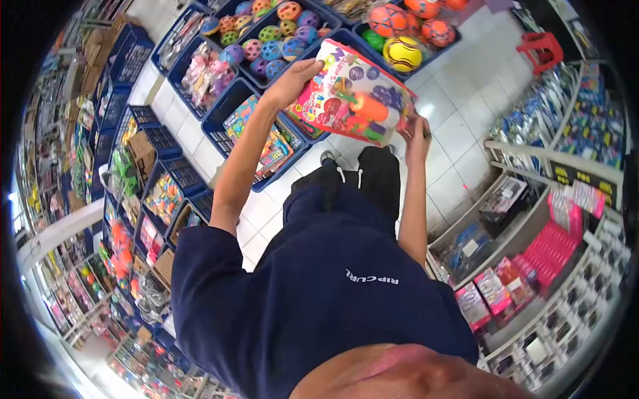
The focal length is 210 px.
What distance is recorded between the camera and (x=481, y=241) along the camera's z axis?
101.9cm

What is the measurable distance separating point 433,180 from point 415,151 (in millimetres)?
1066

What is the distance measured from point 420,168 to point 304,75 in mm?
319

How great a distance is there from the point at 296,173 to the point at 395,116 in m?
1.09

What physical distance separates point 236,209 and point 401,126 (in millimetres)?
421

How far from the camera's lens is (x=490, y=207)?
1.01 metres

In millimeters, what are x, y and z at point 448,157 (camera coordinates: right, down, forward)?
(876, -309, 1262)

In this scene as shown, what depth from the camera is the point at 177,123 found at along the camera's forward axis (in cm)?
138.6

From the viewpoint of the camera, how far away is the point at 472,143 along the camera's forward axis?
3.782 ft

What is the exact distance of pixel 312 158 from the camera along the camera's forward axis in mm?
1448

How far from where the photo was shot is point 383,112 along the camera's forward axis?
0.41 m

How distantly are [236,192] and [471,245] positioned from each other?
4.331 ft

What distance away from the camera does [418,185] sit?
426mm

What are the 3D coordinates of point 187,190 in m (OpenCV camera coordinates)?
(-1.037, -0.078, 1.272)

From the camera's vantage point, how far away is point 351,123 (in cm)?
41.0

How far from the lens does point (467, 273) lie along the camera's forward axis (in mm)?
1025

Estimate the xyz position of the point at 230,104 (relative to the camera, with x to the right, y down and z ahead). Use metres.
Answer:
(-0.615, -0.616, 1.103)

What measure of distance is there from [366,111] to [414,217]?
9.81 inches
